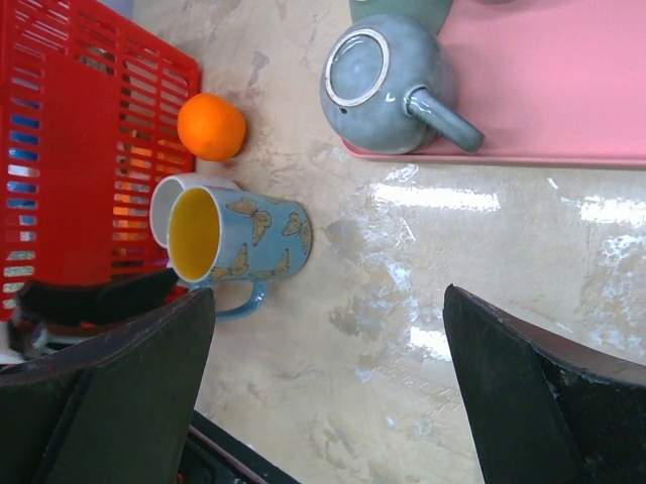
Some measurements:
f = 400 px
Question: To fix the centring error on the orange @ x=212, y=128, should the camera be rotated right or left?
Answer: left

Question: After rotating the image 180 degrees, would the orange @ x=212, y=128 be shown higher than the blue mug?
Answer: no

Question: Would turning the camera to the left make the pink tray @ x=550, y=70 drift toward the edge of the frame?
Answer: yes

